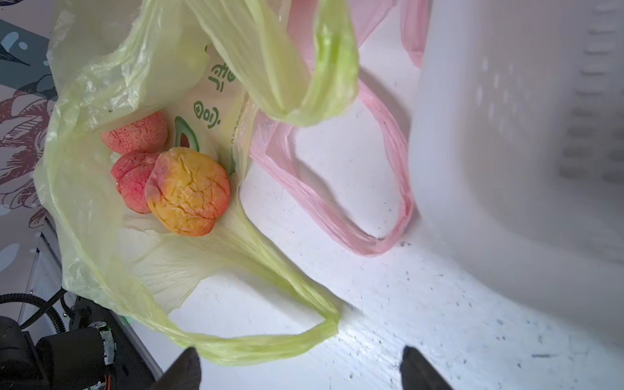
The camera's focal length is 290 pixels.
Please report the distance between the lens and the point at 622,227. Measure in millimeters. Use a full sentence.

The point at 622,227 is at a depth of 141 millimeters.

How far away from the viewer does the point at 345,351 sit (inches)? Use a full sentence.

From where the picture was taken, the point at 345,351 is about 8 inches away.

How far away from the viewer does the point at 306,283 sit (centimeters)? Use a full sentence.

The camera sees the point at 306,283 at a depth of 22 centimeters.

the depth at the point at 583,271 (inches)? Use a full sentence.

The z-distance from the camera to the point at 583,271 is 3 inches.

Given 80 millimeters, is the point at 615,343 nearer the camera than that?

nope

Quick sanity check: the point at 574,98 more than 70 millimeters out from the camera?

yep

